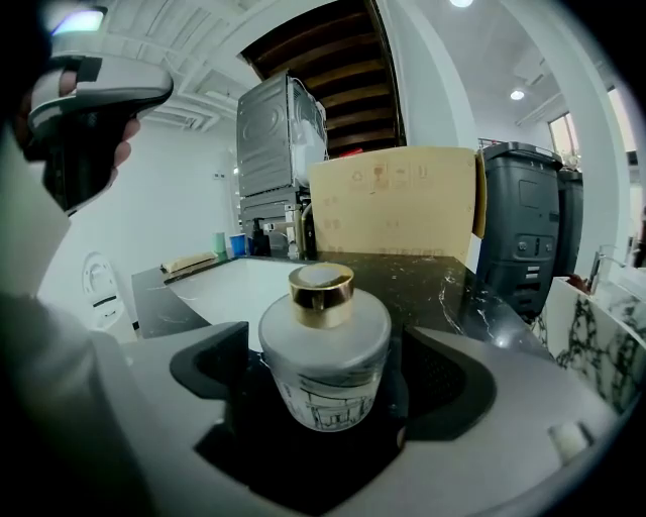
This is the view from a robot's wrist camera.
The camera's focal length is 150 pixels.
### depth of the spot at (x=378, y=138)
Approximately 154 centimeters.

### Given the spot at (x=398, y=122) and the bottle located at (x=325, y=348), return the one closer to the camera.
The bottle located at (x=325, y=348), it seems.

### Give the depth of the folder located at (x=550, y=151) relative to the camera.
I don't see the folder anywhere in the frame.

